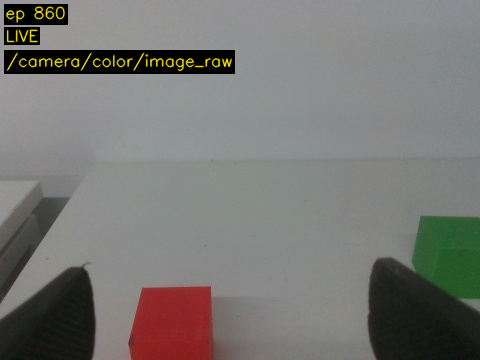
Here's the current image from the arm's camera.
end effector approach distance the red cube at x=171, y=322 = 12.1 cm
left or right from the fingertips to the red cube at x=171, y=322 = left
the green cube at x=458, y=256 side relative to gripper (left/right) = right
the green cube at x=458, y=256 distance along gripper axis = 21.5 cm
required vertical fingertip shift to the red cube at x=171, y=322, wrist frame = down: 10.9 cm
